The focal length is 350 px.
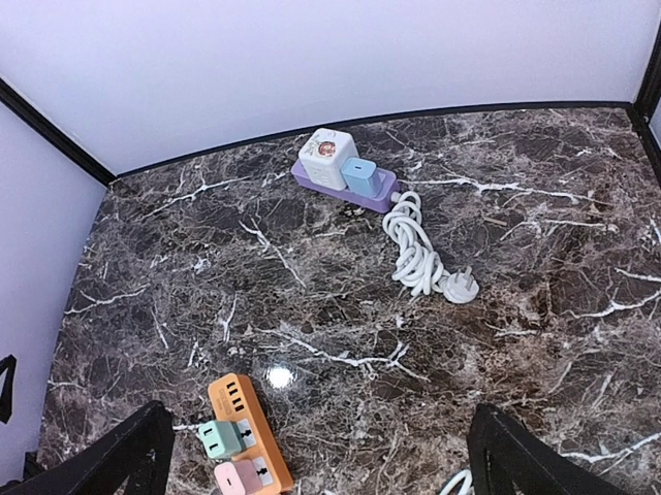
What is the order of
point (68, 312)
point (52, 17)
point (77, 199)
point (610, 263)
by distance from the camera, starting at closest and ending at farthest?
point (610, 263), point (52, 17), point (68, 312), point (77, 199)

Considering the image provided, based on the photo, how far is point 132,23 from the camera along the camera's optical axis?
0.43 meters

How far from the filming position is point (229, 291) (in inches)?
19.73

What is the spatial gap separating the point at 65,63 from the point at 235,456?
72.8cm

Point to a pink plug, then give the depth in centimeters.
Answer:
(239, 477), 30.6 centimeters

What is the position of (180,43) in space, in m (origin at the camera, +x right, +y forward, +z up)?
(-0.227, 0.476, 0.330)

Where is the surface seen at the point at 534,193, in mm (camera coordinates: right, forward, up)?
(280, 403, 72)

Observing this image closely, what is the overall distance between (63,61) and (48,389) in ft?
2.21

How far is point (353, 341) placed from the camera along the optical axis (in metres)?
0.41

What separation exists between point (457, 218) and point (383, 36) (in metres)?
0.28

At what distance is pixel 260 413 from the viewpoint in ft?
1.28

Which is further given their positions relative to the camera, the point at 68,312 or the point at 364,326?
the point at 68,312

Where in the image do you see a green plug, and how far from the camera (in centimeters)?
(219, 438), 32.9 centimeters

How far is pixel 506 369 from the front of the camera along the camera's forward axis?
331mm

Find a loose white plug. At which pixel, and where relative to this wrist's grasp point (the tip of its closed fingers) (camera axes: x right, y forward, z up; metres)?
[462,288], offset (0.145, 0.251, 0.011)

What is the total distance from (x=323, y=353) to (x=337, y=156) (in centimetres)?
23.9

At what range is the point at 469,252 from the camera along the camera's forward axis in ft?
1.33

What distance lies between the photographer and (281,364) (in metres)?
0.42

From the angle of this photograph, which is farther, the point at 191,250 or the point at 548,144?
the point at 191,250

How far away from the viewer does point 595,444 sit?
0.836 ft
